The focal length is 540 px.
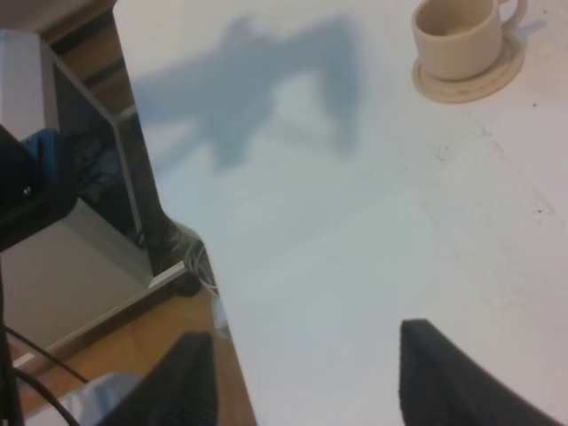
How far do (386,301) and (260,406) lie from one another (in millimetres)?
90

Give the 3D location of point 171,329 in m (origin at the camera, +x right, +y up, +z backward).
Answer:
(-0.252, -0.256, -1.197)

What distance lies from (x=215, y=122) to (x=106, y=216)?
1034mm

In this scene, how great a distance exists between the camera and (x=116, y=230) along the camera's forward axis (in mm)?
1209

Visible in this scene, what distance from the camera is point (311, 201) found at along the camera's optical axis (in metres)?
0.362

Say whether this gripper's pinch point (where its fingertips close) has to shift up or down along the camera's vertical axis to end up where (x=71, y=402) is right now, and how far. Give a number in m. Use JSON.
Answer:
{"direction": "down", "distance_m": 0.149}

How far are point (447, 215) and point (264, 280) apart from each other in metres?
0.119

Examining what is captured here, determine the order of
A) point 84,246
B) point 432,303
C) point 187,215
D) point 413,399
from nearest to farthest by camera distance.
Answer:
point 413,399 → point 432,303 → point 187,215 → point 84,246

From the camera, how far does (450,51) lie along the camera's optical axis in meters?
0.342

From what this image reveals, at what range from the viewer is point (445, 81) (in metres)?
0.369

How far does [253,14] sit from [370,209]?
26.8 centimetres

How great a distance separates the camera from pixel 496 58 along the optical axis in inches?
14.18

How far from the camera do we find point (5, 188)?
16.97 inches

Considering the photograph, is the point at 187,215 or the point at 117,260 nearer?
the point at 187,215

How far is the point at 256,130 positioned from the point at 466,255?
19.6cm

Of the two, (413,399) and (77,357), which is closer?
(413,399)

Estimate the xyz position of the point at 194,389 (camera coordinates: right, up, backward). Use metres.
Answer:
(-0.017, -0.032, -0.099)

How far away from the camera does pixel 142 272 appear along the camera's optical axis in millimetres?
1229

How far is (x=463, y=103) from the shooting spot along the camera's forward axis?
0.359 metres

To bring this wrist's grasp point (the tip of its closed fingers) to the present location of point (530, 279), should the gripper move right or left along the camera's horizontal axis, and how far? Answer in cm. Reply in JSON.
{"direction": "right", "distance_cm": 12.3}

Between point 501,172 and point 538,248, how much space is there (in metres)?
0.054

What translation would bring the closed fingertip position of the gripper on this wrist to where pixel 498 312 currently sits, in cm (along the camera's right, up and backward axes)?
(10.5, -2.0, -15.6)

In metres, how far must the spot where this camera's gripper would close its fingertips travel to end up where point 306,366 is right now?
0.187

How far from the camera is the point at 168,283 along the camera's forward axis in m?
1.265

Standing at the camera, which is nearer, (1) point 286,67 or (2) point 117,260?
(1) point 286,67

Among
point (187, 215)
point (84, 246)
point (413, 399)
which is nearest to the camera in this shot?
point (413, 399)

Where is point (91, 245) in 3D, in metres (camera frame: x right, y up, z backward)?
(-0.383, -0.062, -1.074)
